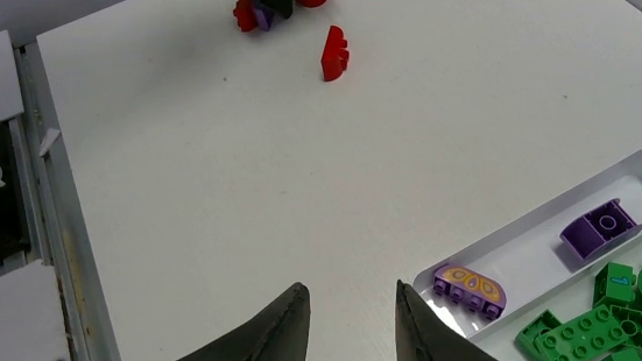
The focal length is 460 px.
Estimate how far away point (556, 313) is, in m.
0.391
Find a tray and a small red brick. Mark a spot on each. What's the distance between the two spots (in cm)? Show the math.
Tray: pixel (528, 254), depth ≈ 42.2 cm
Small red brick: pixel (334, 52), depth ≈ 53.3 cm
Difference in the image plane ≈ 30.0 cm
Depth difference = 53.3 − 42.2 = 11.1 cm
Straight-line distance = √(difference in the image plane² + depth difference²) = √(30.0² + 11.1²) = 32.0 cm
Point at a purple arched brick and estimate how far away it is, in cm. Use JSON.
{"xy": [600, 227], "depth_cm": 38.4}
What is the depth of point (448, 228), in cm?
44.5
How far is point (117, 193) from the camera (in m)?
0.504
